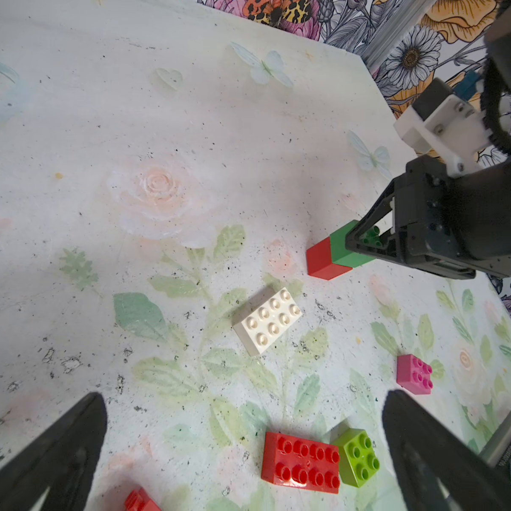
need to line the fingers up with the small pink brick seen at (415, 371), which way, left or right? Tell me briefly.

Right, I think.

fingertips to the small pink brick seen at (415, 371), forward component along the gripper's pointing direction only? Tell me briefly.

6.8 in more.

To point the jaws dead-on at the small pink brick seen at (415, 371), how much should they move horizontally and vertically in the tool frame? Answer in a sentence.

You'd move 7.6 in to the right and 7.1 in down.

